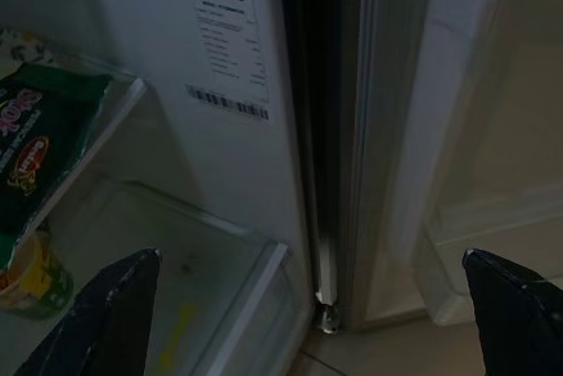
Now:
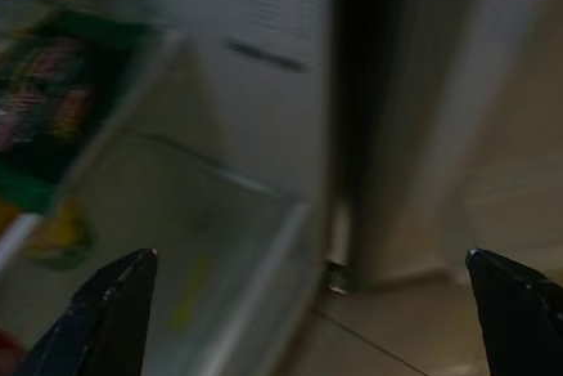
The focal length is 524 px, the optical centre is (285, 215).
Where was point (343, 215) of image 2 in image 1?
[326, 256]
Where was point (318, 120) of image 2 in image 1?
[284, 163]
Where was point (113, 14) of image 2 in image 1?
[78, 66]
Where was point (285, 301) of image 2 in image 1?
[271, 344]
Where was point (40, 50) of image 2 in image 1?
[3, 104]
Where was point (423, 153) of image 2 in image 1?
[391, 194]
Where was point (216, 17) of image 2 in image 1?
[175, 66]
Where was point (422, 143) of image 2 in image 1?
[388, 184]
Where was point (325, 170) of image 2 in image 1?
[298, 212]
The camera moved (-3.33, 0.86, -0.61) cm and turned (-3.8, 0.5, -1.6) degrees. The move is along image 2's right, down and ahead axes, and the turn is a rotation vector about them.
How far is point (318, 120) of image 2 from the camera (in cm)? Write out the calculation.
Match in image 1: (284, 163)
Lens distortion: small
Without the rotation = (284, 163) rotated by (3.8, -0.5, 1.6) degrees = (281, 128)
Disparity in x = 281 - 318 = -37 px
Pixels from centre = 281 - 285 = -4 px
Depth = (focal length · move right - pixels from centre · move ahead) / disparity = (524 · (-3.33) - (-4) · (-0.61)) / (-37) = (-1744.92 - 2.44) / (-37) = -1747.36 / (-37) = 47.2 cm
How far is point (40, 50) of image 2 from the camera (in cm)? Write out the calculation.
Match in image 1: (3, 104)
Lens distortion: small
Without the rotation = (3, 104) rotated by (3.8, -0.5, 1.6) degrees = (-4, 58)
Disparity in x = -4 - 40 = -44 px
Pixels from centre = -4 - 285 = -289 px
Depth = (focal length · move right - pixels from centre · move ahead) / disparity = (524 · (-3.33) - (-289) · (-0.61)) / (-44) = (-1744.92 - 176.29) / (-44) = -1921.21 / (-44) = 43.7 cm
